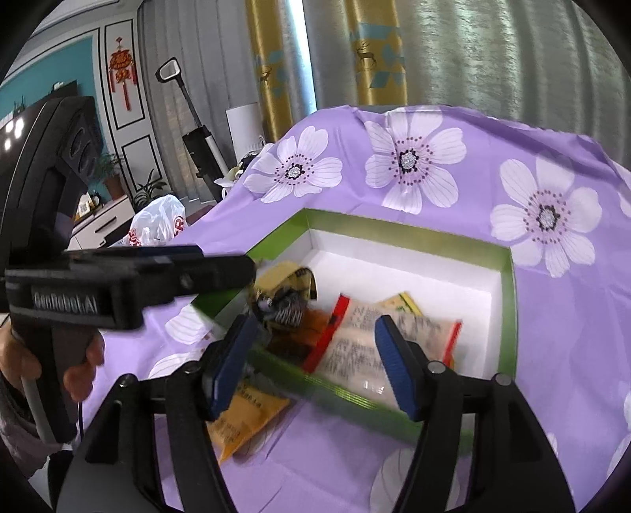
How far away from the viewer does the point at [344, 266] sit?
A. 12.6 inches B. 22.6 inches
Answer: A. 12.6 inches
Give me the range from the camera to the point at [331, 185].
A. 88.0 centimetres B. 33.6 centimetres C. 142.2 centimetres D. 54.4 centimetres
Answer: D. 54.4 centimetres
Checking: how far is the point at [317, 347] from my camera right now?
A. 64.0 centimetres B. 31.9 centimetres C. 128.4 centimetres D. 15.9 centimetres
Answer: D. 15.9 centimetres
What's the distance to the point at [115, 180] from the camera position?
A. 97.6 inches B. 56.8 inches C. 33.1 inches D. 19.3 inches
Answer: B. 56.8 inches
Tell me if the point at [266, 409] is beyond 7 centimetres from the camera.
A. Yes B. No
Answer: A. Yes
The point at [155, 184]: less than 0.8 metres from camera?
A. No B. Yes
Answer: A. No
